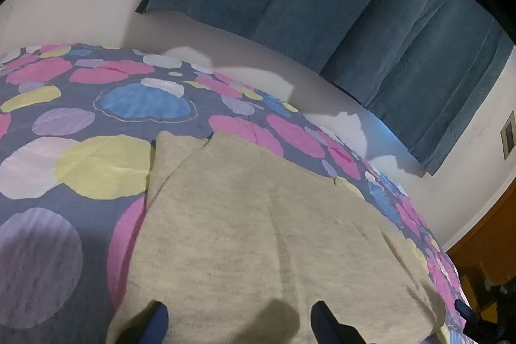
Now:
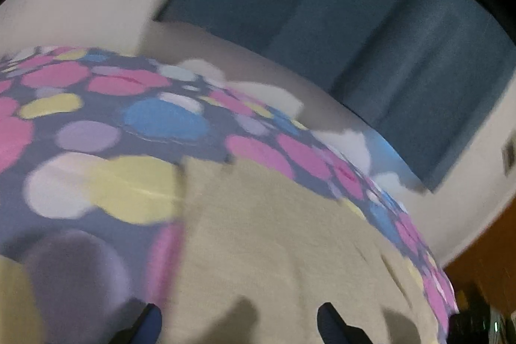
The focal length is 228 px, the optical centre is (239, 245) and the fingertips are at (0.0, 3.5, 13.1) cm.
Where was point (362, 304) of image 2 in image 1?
[363, 286]
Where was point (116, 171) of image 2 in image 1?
[88, 151]
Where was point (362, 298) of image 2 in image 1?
[363, 279]
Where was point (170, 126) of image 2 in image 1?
[150, 107]
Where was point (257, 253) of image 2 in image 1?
[238, 227]
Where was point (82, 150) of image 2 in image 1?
[56, 135]
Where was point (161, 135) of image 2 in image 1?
[139, 115]
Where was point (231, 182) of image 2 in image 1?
[210, 157]
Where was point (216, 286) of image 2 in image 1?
[188, 265]
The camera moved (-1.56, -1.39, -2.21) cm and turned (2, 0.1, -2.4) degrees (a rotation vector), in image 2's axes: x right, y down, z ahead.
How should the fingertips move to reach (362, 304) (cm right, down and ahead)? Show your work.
In image 1: (363, 286)
Lens distortion: too large to triangulate
Estimated depth ~ 22.7 cm
Right of the camera ~ 14.1 cm
Down from the camera ~ 6.7 cm
Offset = (right, down, depth) - fingertips = (14.1, 6.7, 22.7) - (0.0, 3.5, 13.1) = (14.1, 3.2, 9.6) cm
Between the fingers? no
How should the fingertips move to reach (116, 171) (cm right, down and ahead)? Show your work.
In image 1: (88, 151)
Lens distortion: too large to triangulate
Estimated depth ~ 17.5 cm
Right of the camera ~ -11.1 cm
Down from the camera ~ -6.7 cm
Offset = (right, down, depth) - fingertips = (-11.1, -6.7, 17.5) - (0.0, 3.5, 13.1) = (-11.1, -10.2, 4.4) cm
Between the fingers? no
